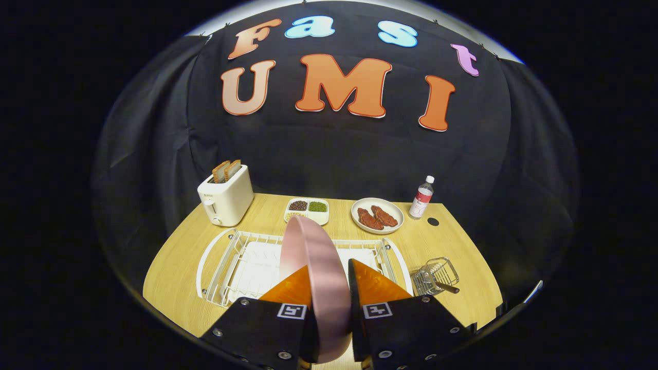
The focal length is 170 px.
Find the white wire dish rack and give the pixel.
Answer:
[241,262]

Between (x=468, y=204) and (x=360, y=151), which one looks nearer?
(x=360, y=151)

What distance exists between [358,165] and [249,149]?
495 mm

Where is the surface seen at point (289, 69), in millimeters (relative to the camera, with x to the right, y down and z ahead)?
(-170, -542, 461)

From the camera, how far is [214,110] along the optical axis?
0.55m

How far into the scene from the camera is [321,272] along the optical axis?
0.315 feet

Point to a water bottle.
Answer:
(422, 197)

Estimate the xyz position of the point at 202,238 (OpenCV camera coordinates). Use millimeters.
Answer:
(-422, 172, 404)

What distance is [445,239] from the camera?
47.6 centimetres

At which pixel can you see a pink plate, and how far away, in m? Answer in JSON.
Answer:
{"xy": [314, 267], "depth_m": 0.098}

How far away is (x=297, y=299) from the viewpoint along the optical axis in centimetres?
7.9

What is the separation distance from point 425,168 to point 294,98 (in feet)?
2.12

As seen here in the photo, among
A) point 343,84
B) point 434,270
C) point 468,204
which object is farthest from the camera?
point 468,204

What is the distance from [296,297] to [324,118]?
642mm

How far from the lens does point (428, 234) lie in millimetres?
506

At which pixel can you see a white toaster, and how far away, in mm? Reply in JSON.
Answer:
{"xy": [226, 198], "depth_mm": 416}

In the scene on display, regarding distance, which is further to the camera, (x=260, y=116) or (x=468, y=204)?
(x=468, y=204)

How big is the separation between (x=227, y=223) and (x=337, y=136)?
53.7cm

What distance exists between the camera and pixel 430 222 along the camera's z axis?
1.849 feet

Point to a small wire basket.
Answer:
(436, 276)

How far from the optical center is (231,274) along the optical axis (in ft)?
1.02

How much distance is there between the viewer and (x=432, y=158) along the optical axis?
0.64m
